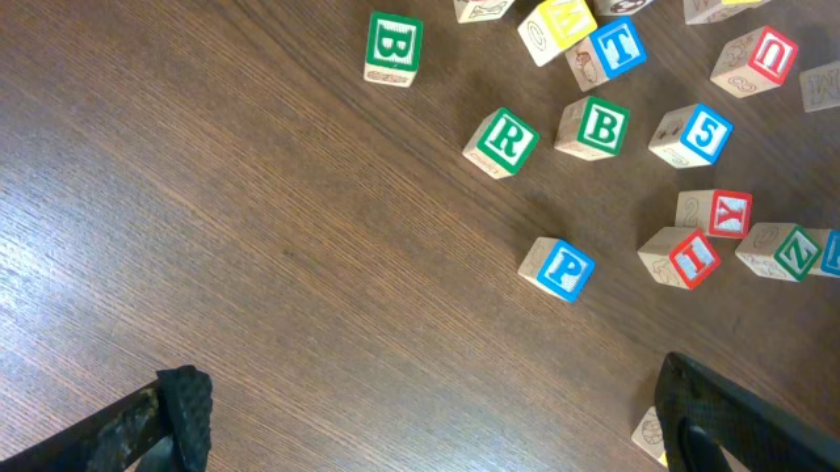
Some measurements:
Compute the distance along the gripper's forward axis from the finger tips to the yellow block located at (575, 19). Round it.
The yellow block located at (575, 19): 22 cm.
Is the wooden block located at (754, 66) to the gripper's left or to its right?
Right, as far as I can tell.
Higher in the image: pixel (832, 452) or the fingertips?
The fingertips are higher in the image.
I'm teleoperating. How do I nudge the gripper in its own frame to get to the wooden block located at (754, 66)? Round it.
Shift 22 cm to the right, 5 cm up and 23 cm forward.
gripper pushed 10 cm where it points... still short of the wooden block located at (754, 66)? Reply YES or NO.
YES.
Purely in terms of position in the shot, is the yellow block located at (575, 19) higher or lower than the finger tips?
In the shot, the yellow block located at (575, 19) appears higher than the finger tips.
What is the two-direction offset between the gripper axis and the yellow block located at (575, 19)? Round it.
The sideways and vertical offset from the gripper's axis to the yellow block located at (575, 19) is 9 cm to the right and 8 cm up.
